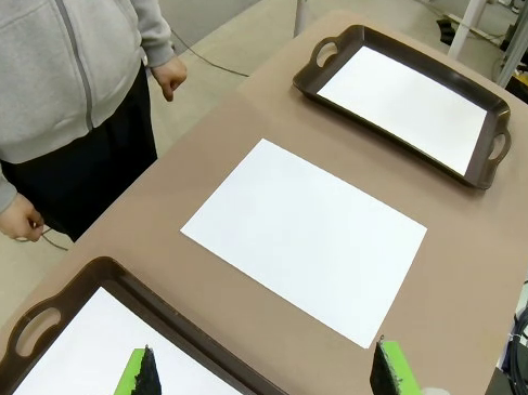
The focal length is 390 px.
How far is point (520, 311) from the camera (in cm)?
66.9
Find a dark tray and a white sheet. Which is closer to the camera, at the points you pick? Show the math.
Dark tray: at (310, 80), depth ≈ 68.2 cm
White sheet: at (326, 246), depth ≈ 54.5 cm
Compare the depths: 54.5 < 68.2
Closer to the camera: white sheet
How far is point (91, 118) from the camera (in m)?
0.564
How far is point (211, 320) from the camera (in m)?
0.489
